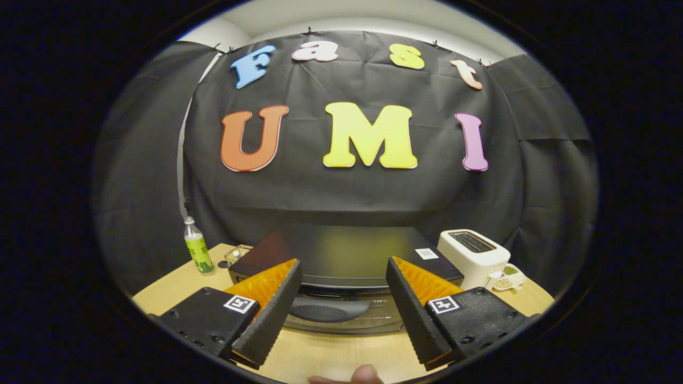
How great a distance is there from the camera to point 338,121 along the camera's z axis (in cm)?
58.5

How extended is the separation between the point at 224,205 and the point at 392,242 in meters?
0.64

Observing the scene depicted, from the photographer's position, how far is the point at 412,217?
23.40 inches

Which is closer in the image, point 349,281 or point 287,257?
point 349,281

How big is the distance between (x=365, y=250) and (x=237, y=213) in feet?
1.78

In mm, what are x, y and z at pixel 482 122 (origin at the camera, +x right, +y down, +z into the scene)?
(676, -409, 569)

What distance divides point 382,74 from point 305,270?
2.804 ft

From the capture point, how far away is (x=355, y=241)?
12.16 inches

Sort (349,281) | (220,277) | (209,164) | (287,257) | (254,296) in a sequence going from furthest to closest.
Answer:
(209,164) > (220,277) > (287,257) > (349,281) > (254,296)

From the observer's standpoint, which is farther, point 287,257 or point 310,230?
point 310,230

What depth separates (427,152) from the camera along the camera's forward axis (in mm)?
594

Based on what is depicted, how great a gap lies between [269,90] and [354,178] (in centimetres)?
57.8

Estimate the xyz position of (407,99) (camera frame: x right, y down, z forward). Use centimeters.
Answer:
(26.4, -46.8, 59.3)

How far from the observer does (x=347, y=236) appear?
0.33 metres

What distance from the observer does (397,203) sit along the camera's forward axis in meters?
0.59

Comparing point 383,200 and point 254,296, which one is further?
point 383,200

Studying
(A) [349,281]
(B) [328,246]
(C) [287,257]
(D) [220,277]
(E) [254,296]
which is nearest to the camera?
(E) [254,296]

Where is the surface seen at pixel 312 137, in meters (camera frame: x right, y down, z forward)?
(-0.122, -0.235, 0.578)

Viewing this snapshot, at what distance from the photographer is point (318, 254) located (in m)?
0.25

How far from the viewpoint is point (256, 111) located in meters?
0.56

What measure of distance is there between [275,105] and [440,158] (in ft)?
2.30

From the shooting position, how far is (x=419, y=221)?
0.60m

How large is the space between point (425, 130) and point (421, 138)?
0.05 m
